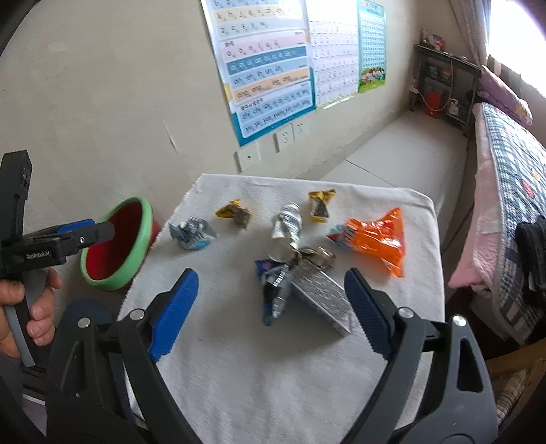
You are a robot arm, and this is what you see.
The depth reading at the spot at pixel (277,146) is 785mm.
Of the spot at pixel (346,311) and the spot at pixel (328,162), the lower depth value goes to the spot at pixel (346,311).
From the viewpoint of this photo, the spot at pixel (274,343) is 246mm away.
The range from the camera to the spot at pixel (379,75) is 988mm.
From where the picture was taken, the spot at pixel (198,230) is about 342mm away.
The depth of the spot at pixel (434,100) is 1353mm.
